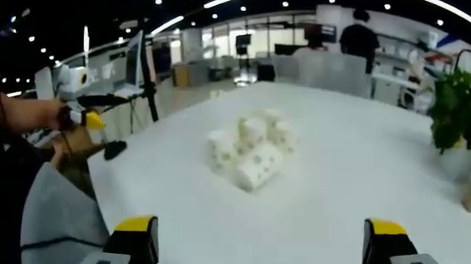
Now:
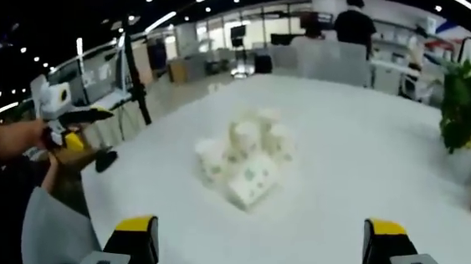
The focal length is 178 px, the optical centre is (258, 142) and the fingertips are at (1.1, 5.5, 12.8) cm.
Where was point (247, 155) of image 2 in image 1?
[253, 147]
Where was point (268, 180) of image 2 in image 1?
[274, 166]
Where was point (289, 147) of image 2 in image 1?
[292, 142]
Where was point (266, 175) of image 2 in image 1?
[272, 161]
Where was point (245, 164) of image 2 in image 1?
[252, 152]
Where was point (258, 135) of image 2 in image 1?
[265, 130]
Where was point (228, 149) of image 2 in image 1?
[237, 141]
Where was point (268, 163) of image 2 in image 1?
[274, 151]
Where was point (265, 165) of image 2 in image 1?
[271, 153]
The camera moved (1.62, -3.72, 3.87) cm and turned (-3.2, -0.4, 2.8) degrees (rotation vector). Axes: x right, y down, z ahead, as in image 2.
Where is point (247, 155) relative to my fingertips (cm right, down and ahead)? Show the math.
Match in image 1: (253, 147)
Lens distortion: small
Corrected for the turn = (253, 147) rotated by (3.2, 0.4, -2.8) degrees = (254, 137)
Disparity in y = 137 - 155 = -18 px
Pixels from centre = 137 - 142 = -5 px
Depth = (focal length * move down - pixels from centre * move ahead) / disparity = (178 * (-3.72) - (-5) * 3.87) / (-18) = (-662.16 - (-19.35)) / (-18) = -642.81 / (-18) = 35.7 cm
Right of the camera = (x - centre x) * depth / focal length = (247 - 258) * 35.7 / 178 = -2.2 cm
Down from the camera = (y - centre y) * depth / focal length = (155 - 142) * 35.7 / 178 = 2.6 cm
Offset = (right, down, depth) - fingertips = (-2.2, 2.6, 35.7) - (1.1, 5.5, 12.8) = (-3.3, -2.9, 22.9) cm
Is that point where the fingertips would close? no
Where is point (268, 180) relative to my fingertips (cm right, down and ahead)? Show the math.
Match in image 1: (274, 166)
Lens distortion: small
Corrected for the turn = (274, 166) rotated by (3.2, 0.4, -2.8) degrees = (276, 155)
Disparity in y = 155 - 180 = -25 px
Pixels from centre = 155 - 142 = 13 px
Depth = (focal length * move down - pixels from centre * move ahead) / disparity = (178 * (-3.72) - 13 * 3.87) / (-25) = (-662.16 - 50.31) / (-25) = -712.47 / (-25) = 28.5 cm
Right of the camera = (x - centre x) * depth / focal length = (268 - 258) * 28.5 / 178 = 1.6 cm
Down from the camera = (y - centre y) * depth / focal length = (180 - 142) * 28.5 / 178 = 6.1 cm
Offset = (right, down, depth) - fingertips = (1.6, 6.1, 28.5) - (1.1, 5.5, 12.8) = (0.5, 0.6, 15.7) cm
Is that point where the fingertips would close? no
